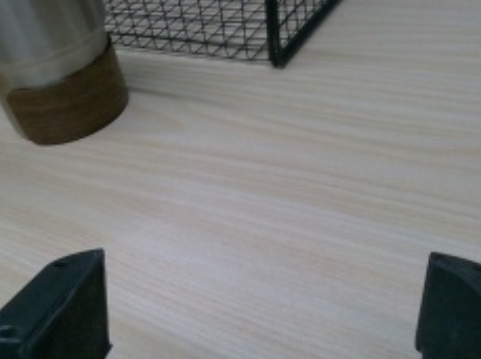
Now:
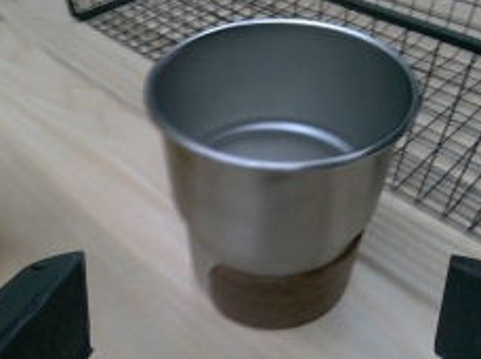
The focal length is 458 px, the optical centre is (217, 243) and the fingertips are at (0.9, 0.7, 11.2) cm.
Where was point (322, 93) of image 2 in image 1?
out of view
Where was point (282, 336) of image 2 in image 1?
[81, 141]
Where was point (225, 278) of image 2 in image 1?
[19, 98]
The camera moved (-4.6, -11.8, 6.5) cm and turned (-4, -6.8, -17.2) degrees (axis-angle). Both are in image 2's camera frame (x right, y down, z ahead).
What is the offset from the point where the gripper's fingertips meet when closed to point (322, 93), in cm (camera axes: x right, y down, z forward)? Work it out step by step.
In image 1: out of view, so can't triangulate
Depth by eye ≈ 16.4 cm
Right of the camera = (x − centre x) × depth / focal length = (322 − 217) × 16.4 / 458 = 3.8 cm
Down from the camera = (y − centre y) × depth / focal length = (93 − 243) × 16.4 / 458 = -5.4 cm
From the fingertips = (right, down, depth) − fingertips = (3.8, -5.4, 16.4) − (0.9, 0.7, 11.2) = (2.9, -6.1, 5.2) cm
Between the fingers? no
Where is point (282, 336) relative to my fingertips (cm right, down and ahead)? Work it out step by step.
In image 1: (81, 141)
Lens distortion: small
With the camera's turn undone = (81, 141) rotated by (4, 6.8, 17.2) degrees = (176, 82)
Parallax in y = 82 − 336 = -254 px
Pixels from centre = 82 − 243 = -161 px
Depth = (focal length × move down − pixels from centre × move ahead) / parallax = (458 × (-11.8) − (-161) × 6.5) / (-254) = (-5404.4 − (-1046.5)) / (-254) = -4357.9 / (-254) = 17.2 cm
Right of the camera = (x − centre x) × depth / focal length = (282 − 217) × 17.2 / 458 = 2.4 cm
Down from the camera = (y − centre y) × depth / focal length = (336 − 243) × 17.2 / 458 = 3.5 cm
From the fingertips = (right, down, depth) − fingertips = (2.4, 3.5, 17.2) − (0.9, 0.7, 11.2) = (1.5, 2.8, 6.0) cm
Between the fingers? no
